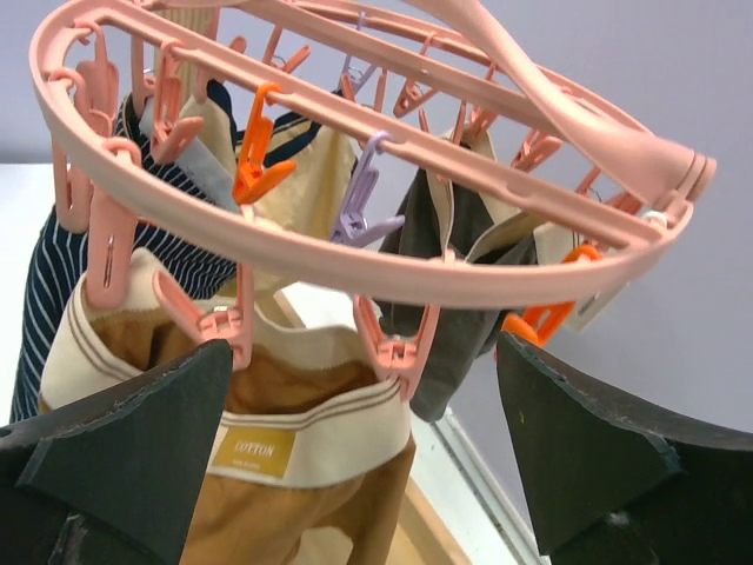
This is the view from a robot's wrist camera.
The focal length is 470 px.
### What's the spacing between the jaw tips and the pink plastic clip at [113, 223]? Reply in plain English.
Distance from the claw tips to the pink plastic clip at [113, 223] is estimated at 0.113m.

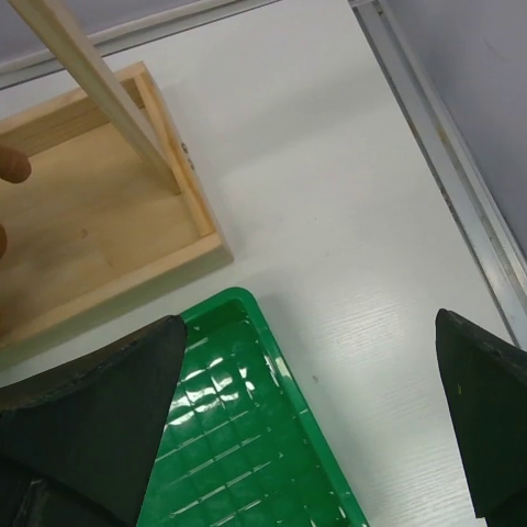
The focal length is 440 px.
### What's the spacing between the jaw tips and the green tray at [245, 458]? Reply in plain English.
Distance from the claw tips to the green tray at [245, 458] is estimated at 0.304m.

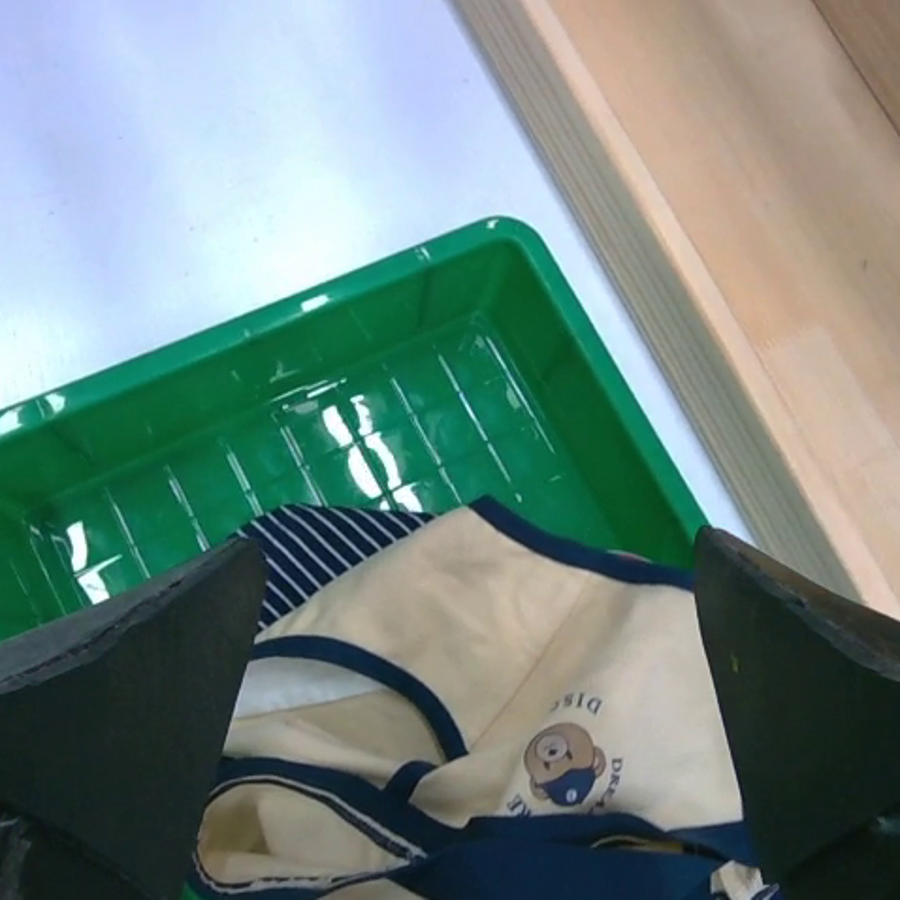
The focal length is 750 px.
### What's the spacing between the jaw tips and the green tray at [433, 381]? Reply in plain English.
Distance from the claw tips to the green tray at [433, 381] is estimated at 0.205m.

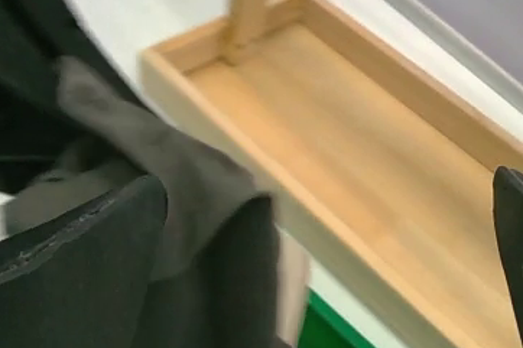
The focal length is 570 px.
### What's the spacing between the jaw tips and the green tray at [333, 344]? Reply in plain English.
Distance from the claw tips to the green tray at [333, 344] is estimated at 0.311m.

